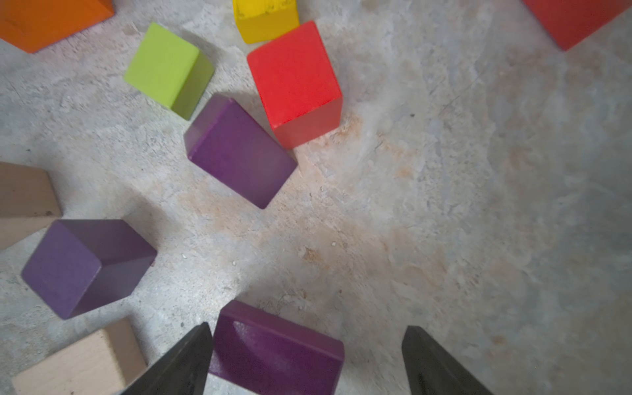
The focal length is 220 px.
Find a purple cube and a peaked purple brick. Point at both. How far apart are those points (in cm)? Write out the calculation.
Purple cube: at (86, 267), depth: about 9.3 cm
Peaked purple brick: at (239, 150), depth: about 9.6 cm
Difference across the image: about 7.8 cm
Depth difference = 9.6 - 9.3 = 0.3 cm
Distance = sqrt(difference across the image^2 + depth difference^2) = sqrt(7.8^2 + 0.3^2) = 7.8 cm
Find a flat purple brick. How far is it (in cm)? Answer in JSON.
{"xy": [273, 349], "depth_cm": 9.2}
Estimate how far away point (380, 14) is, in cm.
11.1
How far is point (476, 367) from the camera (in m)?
0.10
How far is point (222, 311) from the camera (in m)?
0.10
